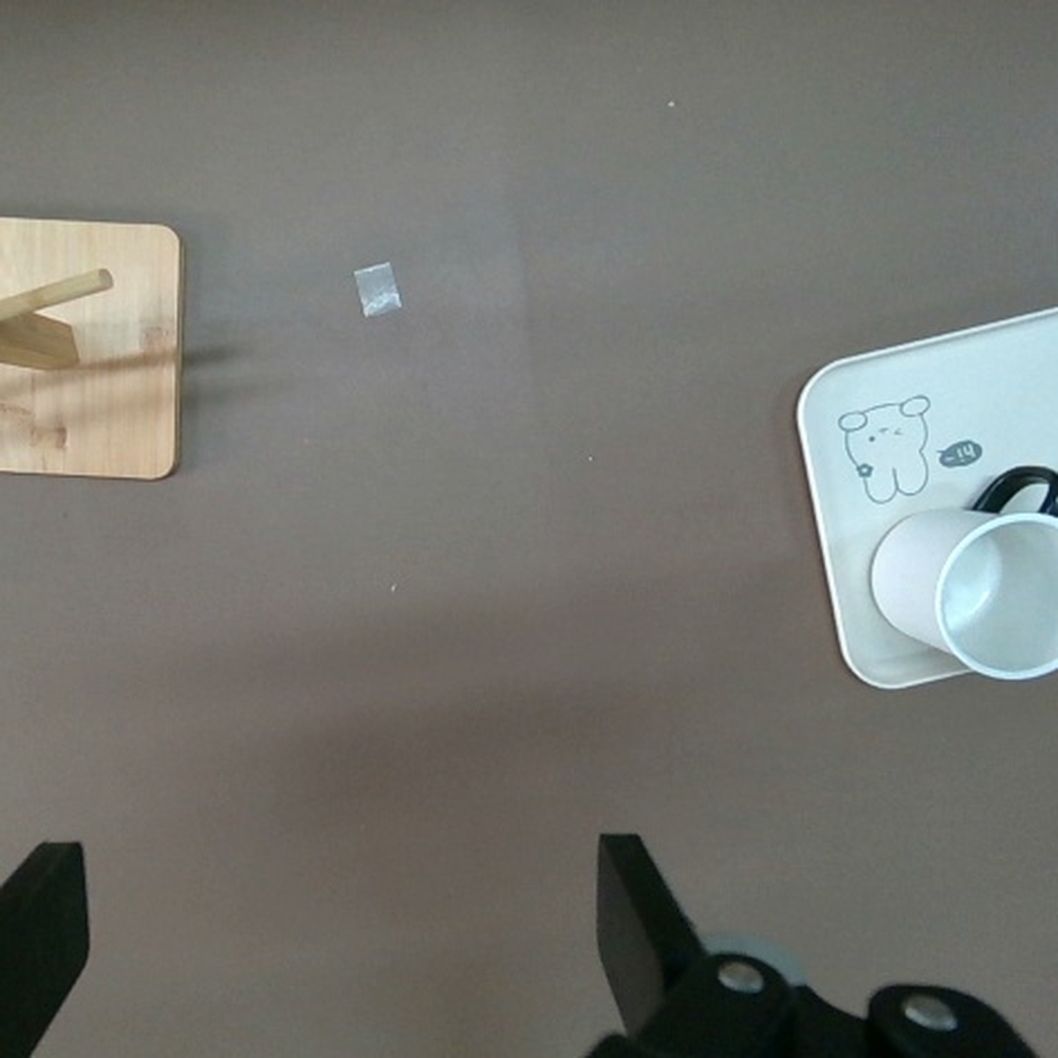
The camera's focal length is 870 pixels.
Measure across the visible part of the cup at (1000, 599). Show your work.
Actual size: about 10.2 cm
Edge pixels: (960, 510), (1035, 675)
Size in the image = sqrt((1035 - 960)^2 + (675 - 510)^2) = 181 px
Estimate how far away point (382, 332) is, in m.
0.554
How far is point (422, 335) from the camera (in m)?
0.554
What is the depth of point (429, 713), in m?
0.576
